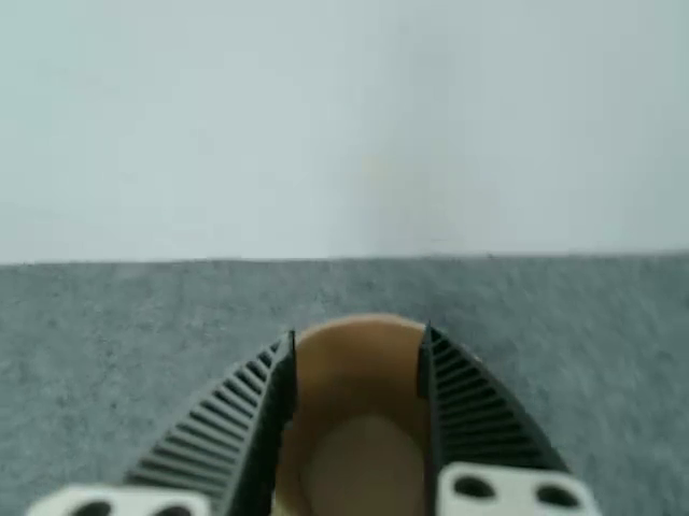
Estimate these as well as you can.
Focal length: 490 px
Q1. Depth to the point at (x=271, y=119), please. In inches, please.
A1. Approx. 11.8 inches.

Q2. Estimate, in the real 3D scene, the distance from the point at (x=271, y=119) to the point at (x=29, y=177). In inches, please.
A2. Approx. 7.1 inches.

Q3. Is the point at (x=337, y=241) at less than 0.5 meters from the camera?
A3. Yep.

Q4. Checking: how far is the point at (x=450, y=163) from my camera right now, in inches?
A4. Approx. 12.9 inches.

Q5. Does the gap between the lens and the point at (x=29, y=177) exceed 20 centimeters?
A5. Yep.

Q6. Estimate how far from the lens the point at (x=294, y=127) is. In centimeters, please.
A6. Approx. 30.5 centimeters.

